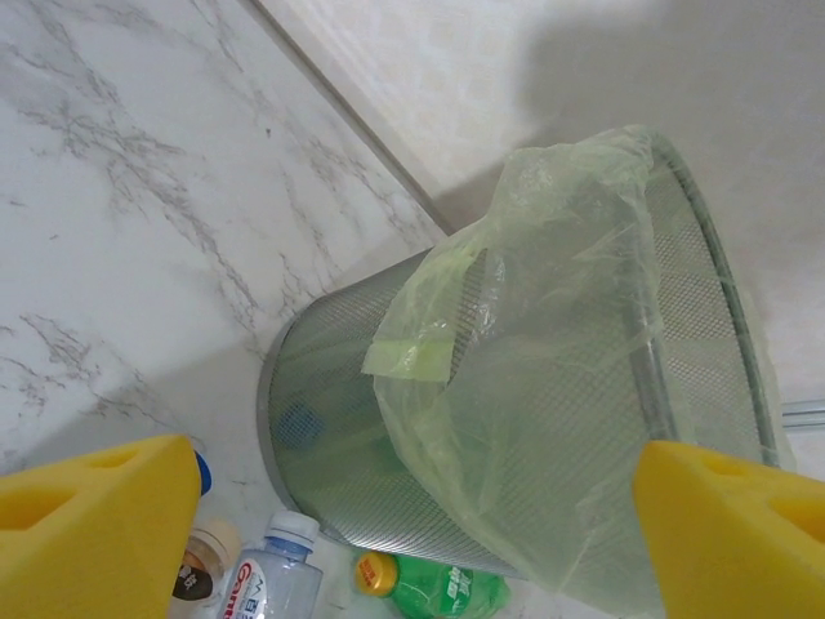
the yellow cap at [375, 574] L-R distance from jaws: Left: 3 centimeters.
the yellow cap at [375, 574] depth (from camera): 37 centimeters.
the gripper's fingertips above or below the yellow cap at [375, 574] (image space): Above.
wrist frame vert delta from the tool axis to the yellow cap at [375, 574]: Down: 28 centimeters.
